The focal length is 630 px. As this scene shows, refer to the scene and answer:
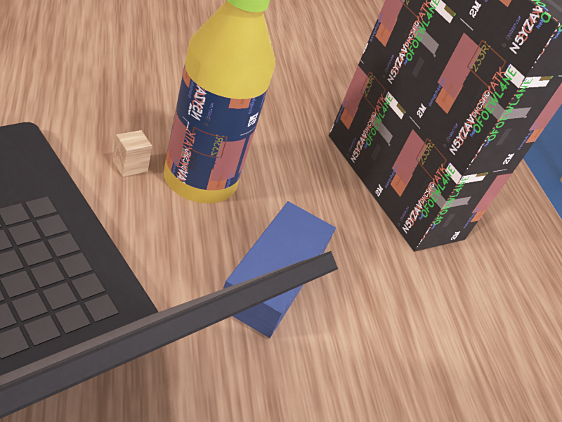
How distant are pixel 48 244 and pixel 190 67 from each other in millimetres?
155

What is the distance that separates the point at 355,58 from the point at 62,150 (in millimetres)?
380

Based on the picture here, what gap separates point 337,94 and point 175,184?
25.1 centimetres

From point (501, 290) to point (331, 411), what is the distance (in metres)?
0.208

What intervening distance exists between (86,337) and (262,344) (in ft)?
0.382

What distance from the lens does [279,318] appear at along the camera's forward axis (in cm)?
42.4

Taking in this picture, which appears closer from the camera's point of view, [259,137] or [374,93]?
[374,93]

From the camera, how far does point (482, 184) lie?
0.505 meters

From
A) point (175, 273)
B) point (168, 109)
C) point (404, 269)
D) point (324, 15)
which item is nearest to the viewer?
point (175, 273)

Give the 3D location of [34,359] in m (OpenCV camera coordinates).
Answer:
(-0.143, 0.086, 0.366)

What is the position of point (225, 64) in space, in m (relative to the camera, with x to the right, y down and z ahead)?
(-0.037, -0.098, 0.425)

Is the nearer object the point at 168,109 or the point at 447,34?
the point at 447,34

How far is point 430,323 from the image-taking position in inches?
19.21

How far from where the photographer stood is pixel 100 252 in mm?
433

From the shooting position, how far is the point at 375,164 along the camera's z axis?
22.29 inches

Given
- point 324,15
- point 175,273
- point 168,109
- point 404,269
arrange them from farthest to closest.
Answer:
point 324,15
point 168,109
point 404,269
point 175,273

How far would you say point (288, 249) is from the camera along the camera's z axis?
18.03 inches

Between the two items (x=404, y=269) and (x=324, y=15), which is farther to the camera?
(x=324, y=15)

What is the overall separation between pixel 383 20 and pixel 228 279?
0.856 feet

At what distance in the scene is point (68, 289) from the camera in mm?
405

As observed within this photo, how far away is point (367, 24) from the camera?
2.694ft

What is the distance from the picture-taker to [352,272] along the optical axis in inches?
19.79

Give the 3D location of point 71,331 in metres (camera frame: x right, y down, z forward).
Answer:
(-0.128, 0.073, 0.385)
